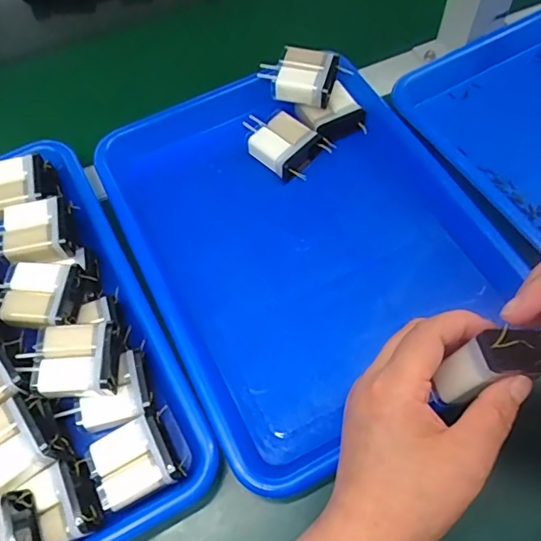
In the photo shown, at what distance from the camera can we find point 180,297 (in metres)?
0.389

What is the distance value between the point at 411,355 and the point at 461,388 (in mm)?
44

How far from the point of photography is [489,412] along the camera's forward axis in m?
0.256

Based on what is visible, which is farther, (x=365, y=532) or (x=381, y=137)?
(x=381, y=137)

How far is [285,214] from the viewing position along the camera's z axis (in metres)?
0.433

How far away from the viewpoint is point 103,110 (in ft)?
3.262

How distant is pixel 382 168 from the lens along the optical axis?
431mm

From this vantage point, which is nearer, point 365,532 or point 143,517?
point 365,532

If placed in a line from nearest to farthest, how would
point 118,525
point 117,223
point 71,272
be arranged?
point 118,525 → point 71,272 → point 117,223

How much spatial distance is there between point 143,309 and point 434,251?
0.230 m

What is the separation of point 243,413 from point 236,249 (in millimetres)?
138

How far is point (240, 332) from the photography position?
0.388m

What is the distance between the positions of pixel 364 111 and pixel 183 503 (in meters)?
0.346

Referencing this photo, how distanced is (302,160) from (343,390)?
19.8 centimetres

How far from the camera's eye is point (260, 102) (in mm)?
463

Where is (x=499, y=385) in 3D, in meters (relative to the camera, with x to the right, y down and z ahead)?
(0.118, 0.060, 0.263)

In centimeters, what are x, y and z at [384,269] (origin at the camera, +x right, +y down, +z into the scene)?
(9.2, -0.1, 41.3)

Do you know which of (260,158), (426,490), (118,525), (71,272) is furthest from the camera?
(260,158)

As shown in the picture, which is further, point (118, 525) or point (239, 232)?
point (239, 232)

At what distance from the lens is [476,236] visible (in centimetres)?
39.3

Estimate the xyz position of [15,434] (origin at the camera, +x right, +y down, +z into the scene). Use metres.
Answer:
(-0.156, 0.101, 0.309)

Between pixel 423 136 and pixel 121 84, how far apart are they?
0.678 metres

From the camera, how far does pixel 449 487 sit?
0.235 meters
